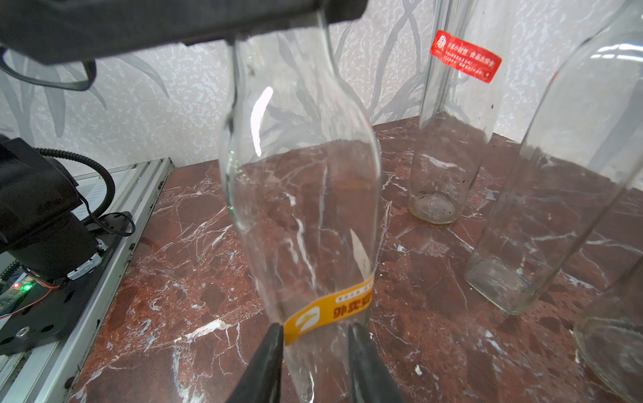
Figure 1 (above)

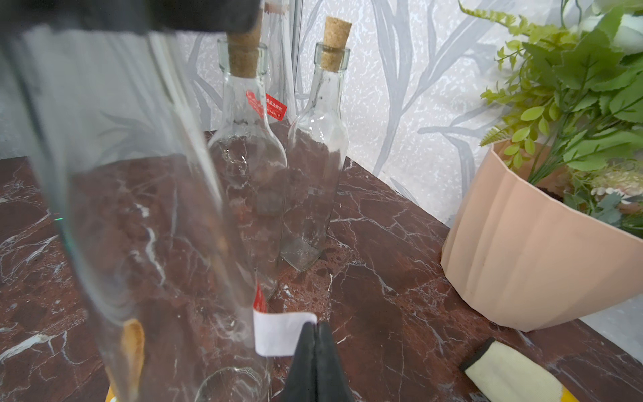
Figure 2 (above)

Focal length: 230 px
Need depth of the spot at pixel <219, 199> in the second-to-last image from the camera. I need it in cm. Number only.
40.1
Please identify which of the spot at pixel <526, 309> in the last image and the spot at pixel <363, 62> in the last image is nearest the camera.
spot at pixel <526, 309> in the last image
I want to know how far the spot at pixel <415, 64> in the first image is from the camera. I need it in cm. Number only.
61.1
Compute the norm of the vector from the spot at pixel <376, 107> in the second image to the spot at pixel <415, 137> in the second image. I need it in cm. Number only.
11.9
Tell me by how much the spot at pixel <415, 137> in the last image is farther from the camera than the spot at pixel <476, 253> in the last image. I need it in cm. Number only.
20.1
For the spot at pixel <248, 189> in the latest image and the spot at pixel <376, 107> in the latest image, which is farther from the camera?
spot at pixel <376, 107> in the latest image
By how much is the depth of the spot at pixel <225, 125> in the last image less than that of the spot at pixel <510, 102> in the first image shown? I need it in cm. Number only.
31.7
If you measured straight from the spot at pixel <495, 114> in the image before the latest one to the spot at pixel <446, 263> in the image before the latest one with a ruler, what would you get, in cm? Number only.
15.4
